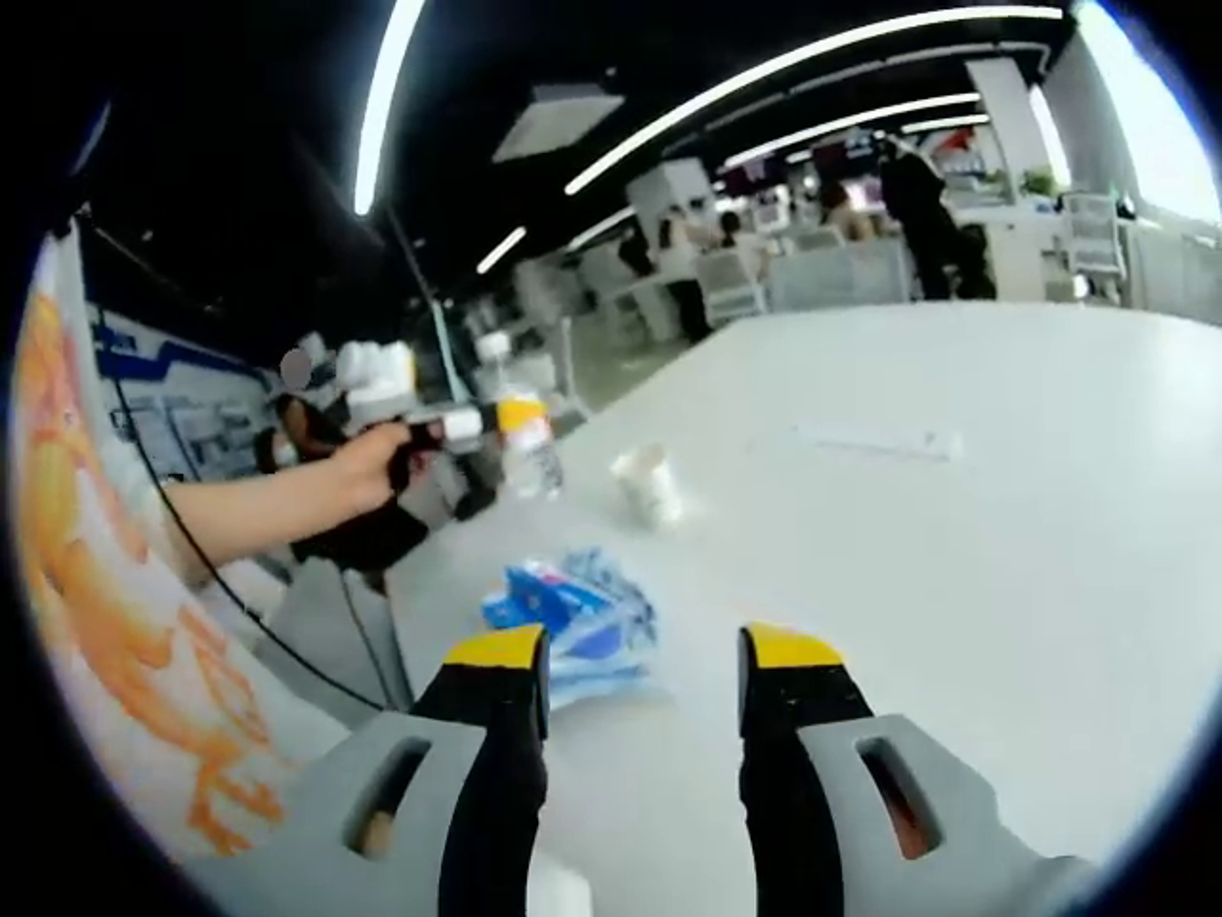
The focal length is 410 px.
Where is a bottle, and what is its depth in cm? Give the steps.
Pixel: (527, 444)
Edges: (496, 421), (544, 409)
Apparent size = √((544 - 496)² + (421 - 409)²) = 49 px
Real size ≈ 4.5 cm
Depth = focal length × real size / apparent size = 410 × 4.5 / 49 = 37.7 cm
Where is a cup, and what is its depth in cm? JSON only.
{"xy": [655, 482], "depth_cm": 44.4}
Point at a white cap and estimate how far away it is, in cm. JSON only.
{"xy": [493, 344], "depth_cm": 37.6}
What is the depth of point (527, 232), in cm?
425.3
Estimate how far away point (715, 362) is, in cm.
91.8
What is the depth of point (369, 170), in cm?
174.7
